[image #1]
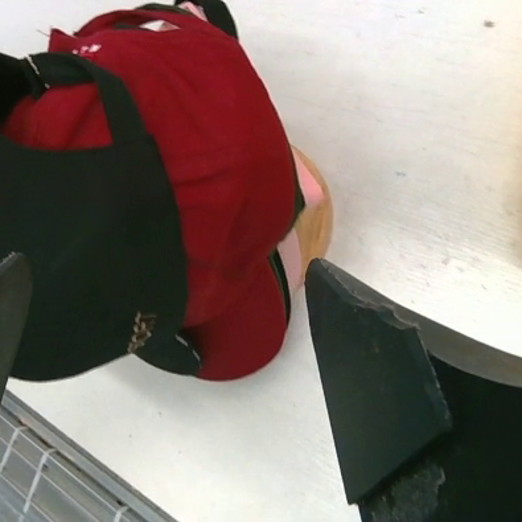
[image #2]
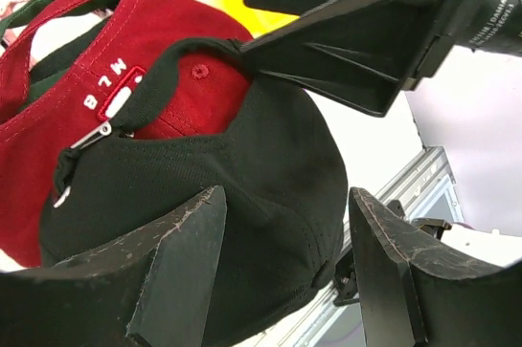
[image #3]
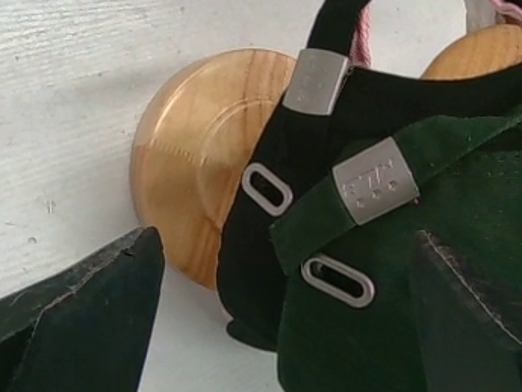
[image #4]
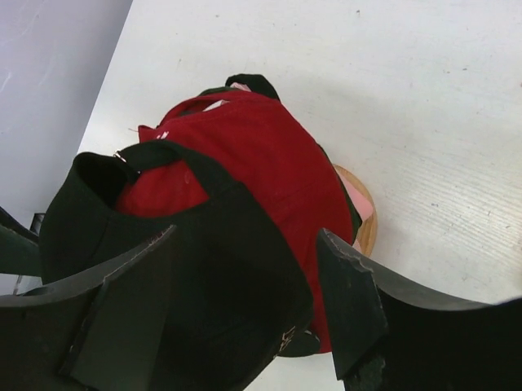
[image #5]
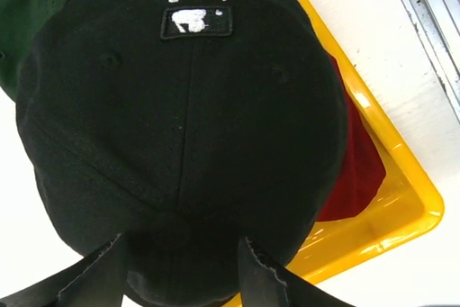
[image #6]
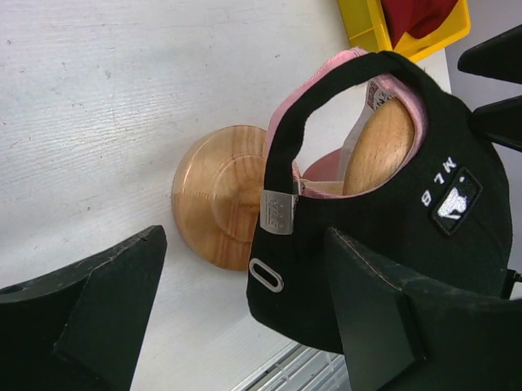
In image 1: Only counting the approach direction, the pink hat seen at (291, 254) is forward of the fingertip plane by thirteen centimetres.
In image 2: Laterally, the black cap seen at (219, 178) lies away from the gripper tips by three centimetres left.
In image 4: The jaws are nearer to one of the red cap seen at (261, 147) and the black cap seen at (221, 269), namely the black cap.
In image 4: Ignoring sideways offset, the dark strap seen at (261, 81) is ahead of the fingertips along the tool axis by fourteen centimetres.
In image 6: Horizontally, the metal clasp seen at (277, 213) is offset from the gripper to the right.
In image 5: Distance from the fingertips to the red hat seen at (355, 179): sixteen centimetres.
